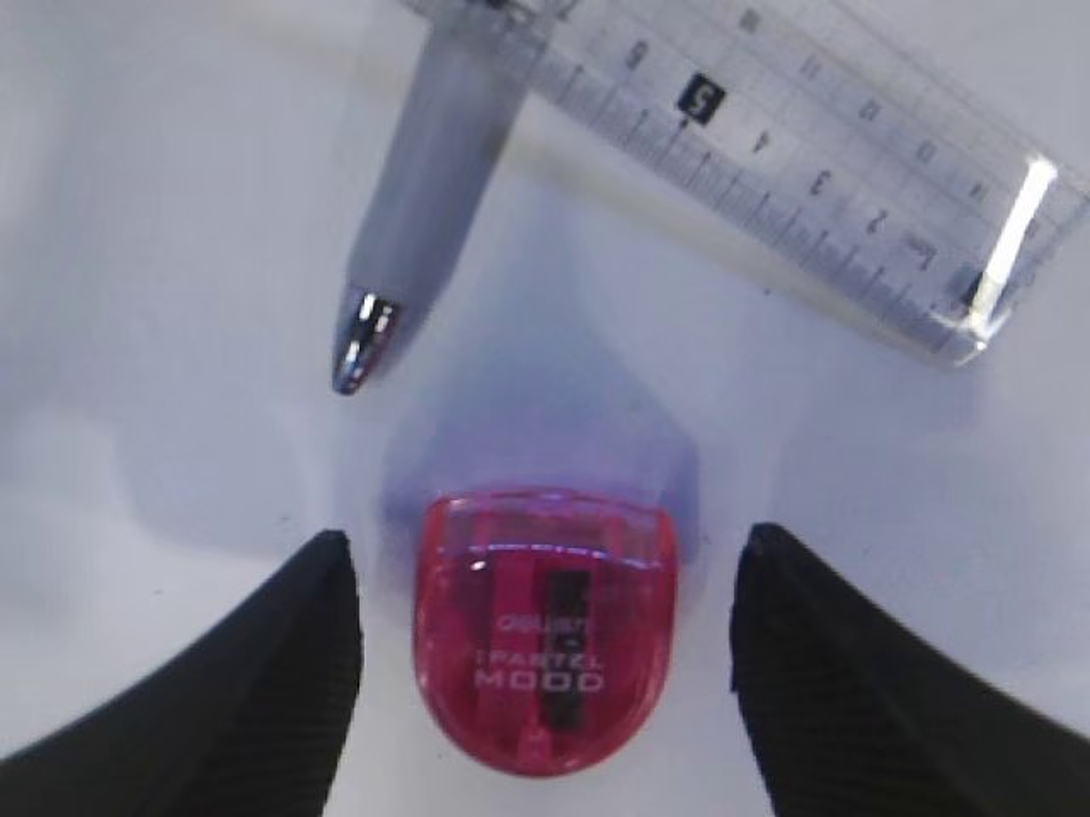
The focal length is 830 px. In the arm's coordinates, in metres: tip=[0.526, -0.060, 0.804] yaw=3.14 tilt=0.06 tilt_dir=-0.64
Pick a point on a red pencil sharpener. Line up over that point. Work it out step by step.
Red pencil sharpener: at (545, 625)
Going straight down, the gripper lands at: (540, 551)
Error right in the image ~ 0.001 m
Error up in the image ~ -0.006 m
Image right, in the arm's axes = (cos(yaw), sin(yaw)) = (cos(3.14), sin(3.14)) = (-1.000, 0.002)
Image up, in the arm's axes = (-sin(yaw), cos(yaw)) = (-0.002, -1.000)
Move = error right * image right + error up * image up = 0.001 * (-1.000, 0.002) + (-0.006) * (-0.002, -1.000) = (-0.001, 0.006) m
Target = tip + move = (0.526, -0.060) + (-0.001, 0.006) = (0.525, -0.054) m
Distance to move = sqrt((-0.001)**2 + 0.006**2) = 0.006 m
Already lined up (within 0.02 m)? 0.006 < 0.02, so yes
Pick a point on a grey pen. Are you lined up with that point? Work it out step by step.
Grey pen: at (428, 188)
Going straight down, the gripper lands at: (540, 551)
Error right in the image ~ -0.015 m
Error up in the image ~ 0.050 m
Image right, in the arm's axes = (cos(yaw), sin(yaw)) = (cos(3.14), sin(3.14)) = (-1.000, 0.002)
Image up, in the arm's axes = (-sin(yaw), cos(yaw)) = (-0.002, -1.000)
Move = error right * image right + error up * image up = -0.015 * (-1.000, 0.002) + 0.050 * (-0.002, -1.000) = (0.015, -0.050) m
Target = tip + move = (0.526, -0.060) + (0.015, -0.050) = (0.541, -0.110) m
Distance to move = sqrt(0.015**2 + (-0.050)**2) = 0.052 m
Lined up (within 0.02 m)? 0.052 >= 0.02, so no
